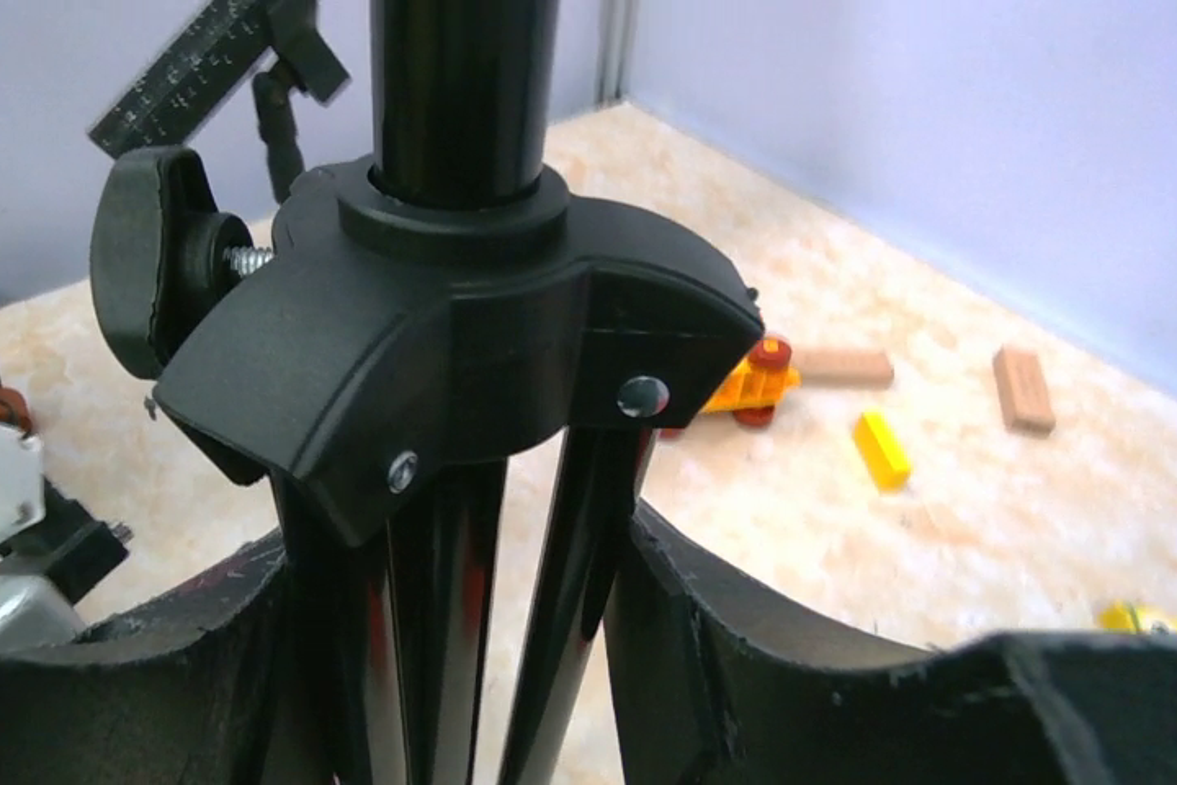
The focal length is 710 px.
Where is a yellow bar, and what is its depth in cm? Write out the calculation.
Position in the image: (880, 448)
Edge pixels: (863, 415), (899, 488)
Size in pixels = √((899 - 863)² + (488 - 415)²) = 81 px
Actual size ≈ 5.2 cm
Distance = focal length × actual size / size in pixels = 710 × 5.2 / 81 = 45.6 cm
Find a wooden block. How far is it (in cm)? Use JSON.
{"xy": [1024, 393], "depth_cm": 49.6}
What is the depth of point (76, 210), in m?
0.613
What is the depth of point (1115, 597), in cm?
40.4
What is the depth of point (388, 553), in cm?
9.3
